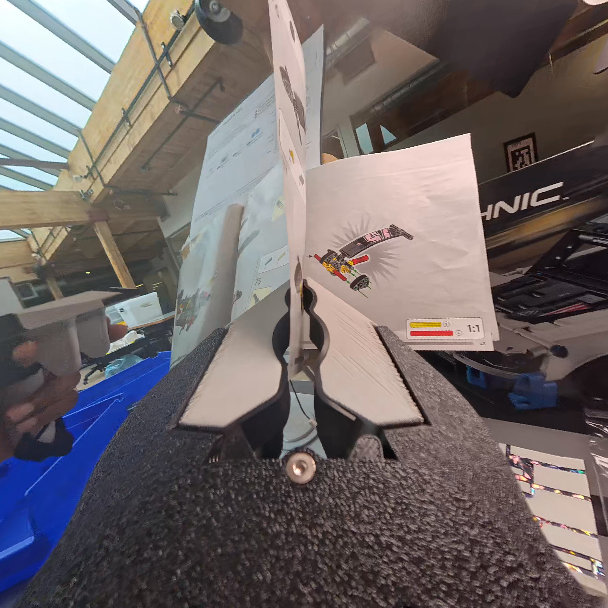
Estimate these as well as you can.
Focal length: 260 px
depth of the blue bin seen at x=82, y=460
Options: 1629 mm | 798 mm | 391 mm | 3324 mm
391 mm
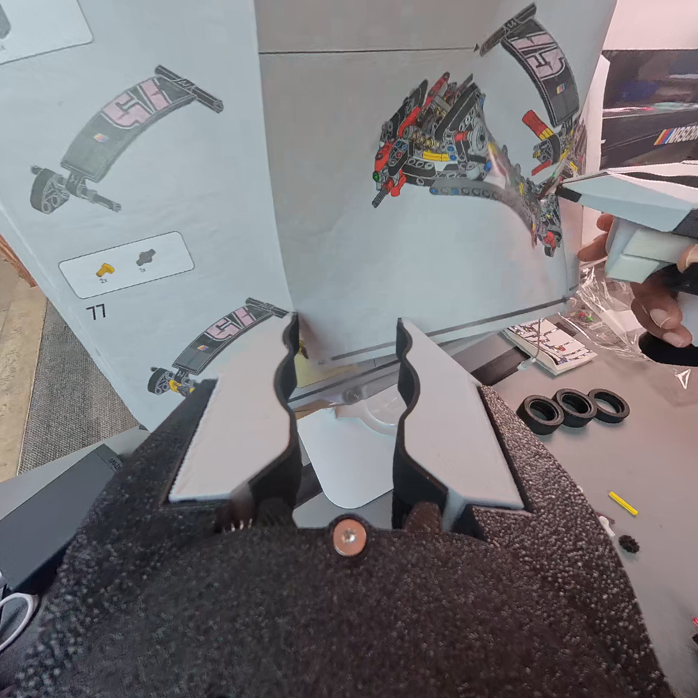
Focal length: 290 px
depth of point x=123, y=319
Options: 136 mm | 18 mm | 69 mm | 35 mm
136 mm
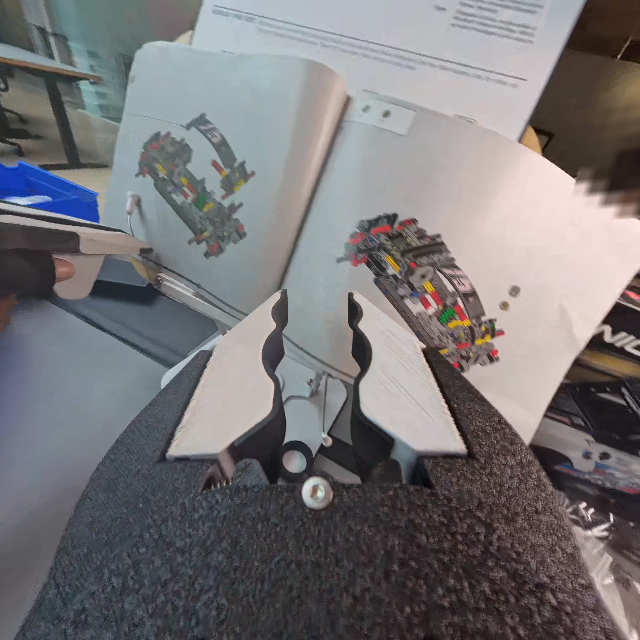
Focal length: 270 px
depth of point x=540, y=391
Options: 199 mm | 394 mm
199 mm
